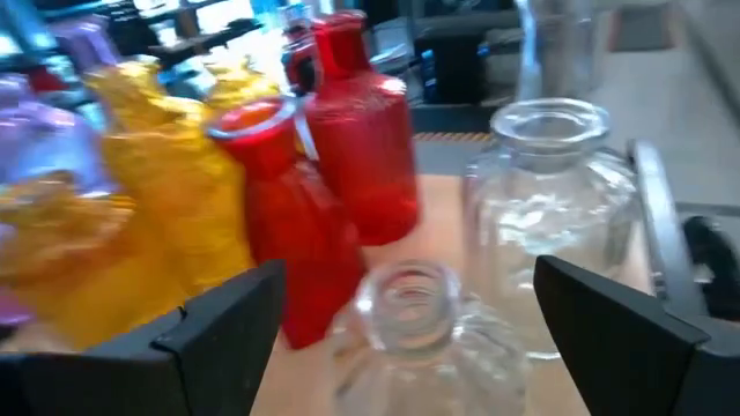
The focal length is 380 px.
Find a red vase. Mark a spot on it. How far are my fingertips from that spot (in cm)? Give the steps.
Where the fingertips would meet: at (413, 273), depth ≈ 10.9 cm
Red vase: at (359, 108), depth ≈ 19.0 cm
Forward = object depth − fingertip depth = 19.0 − 10.9 = 8.1 cm
Right of the fingertips ≈ -2.0 cm
Down from the fingertips ≈ -7.0 cm
Total distance = √(forward² + right² + down²) = √(8.1² + (-2.0)² + (-7.0)²) = 10.9 cm
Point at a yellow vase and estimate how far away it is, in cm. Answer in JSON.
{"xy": [86, 269], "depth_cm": 16.4}
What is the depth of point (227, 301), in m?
0.077
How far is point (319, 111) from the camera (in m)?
0.193
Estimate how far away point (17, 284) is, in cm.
15.7
